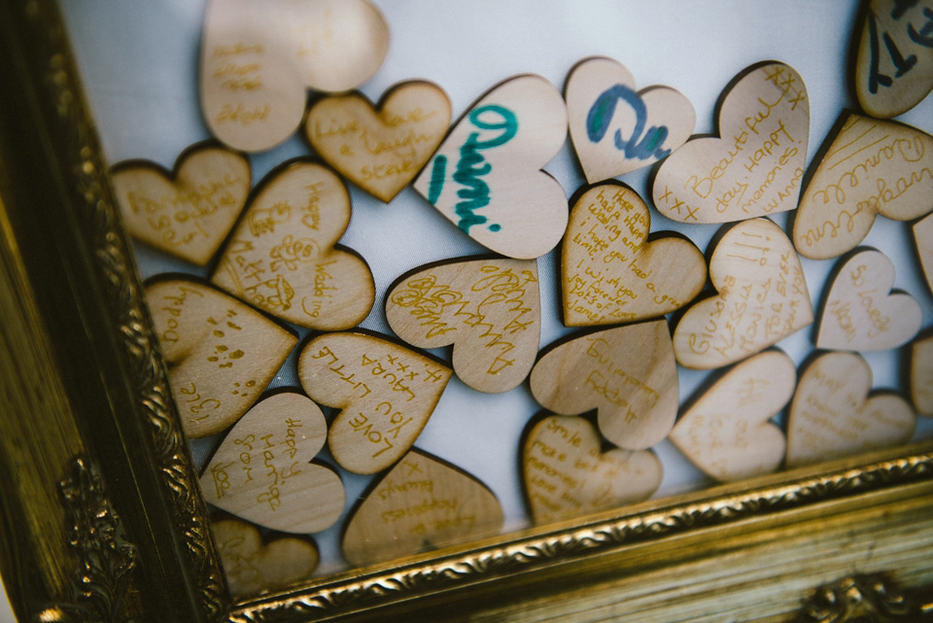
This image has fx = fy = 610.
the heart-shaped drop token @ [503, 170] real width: 1.5in
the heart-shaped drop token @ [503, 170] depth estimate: 5.4in
